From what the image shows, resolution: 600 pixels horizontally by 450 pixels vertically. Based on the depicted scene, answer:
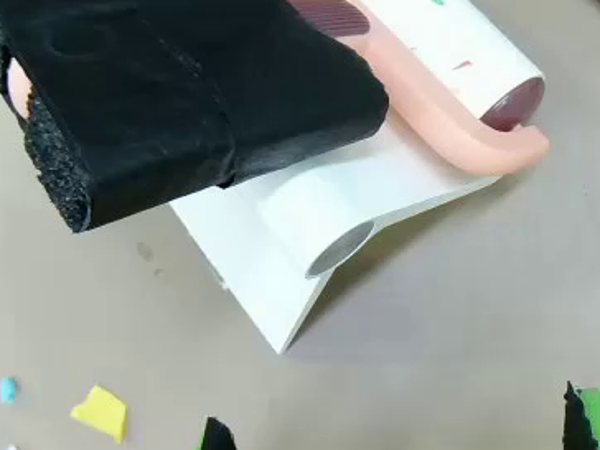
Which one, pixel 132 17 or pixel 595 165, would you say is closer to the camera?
pixel 132 17

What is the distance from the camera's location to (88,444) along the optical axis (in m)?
0.266

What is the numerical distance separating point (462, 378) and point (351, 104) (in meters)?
0.130

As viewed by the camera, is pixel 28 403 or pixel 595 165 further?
pixel 28 403

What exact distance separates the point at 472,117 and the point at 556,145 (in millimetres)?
77

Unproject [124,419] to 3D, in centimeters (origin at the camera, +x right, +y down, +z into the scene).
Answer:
(-8.5, 8.9, 26.2)

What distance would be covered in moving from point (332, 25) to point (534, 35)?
12.0 cm

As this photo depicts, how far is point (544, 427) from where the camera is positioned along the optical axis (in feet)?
0.698

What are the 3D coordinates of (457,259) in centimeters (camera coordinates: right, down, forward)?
(6.3, 1.4, 23.4)

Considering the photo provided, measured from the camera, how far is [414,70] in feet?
0.588

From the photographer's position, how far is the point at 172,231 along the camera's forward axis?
0.888 feet

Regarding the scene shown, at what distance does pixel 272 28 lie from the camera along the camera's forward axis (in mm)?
152

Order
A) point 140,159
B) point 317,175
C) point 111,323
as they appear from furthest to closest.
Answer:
1. point 111,323
2. point 317,175
3. point 140,159

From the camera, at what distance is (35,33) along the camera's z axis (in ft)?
0.392

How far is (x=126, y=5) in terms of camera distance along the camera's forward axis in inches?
5.32

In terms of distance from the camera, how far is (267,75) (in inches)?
5.52

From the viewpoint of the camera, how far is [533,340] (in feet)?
0.723

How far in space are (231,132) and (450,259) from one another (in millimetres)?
137

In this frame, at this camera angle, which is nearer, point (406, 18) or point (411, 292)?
point (406, 18)

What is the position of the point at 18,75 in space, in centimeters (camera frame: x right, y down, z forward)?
(-6.0, -3.2, 11.5)

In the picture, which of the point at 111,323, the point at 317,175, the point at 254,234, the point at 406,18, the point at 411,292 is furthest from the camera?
the point at 111,323

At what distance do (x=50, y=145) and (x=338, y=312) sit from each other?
157mm

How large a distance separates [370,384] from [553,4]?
188 millimetres
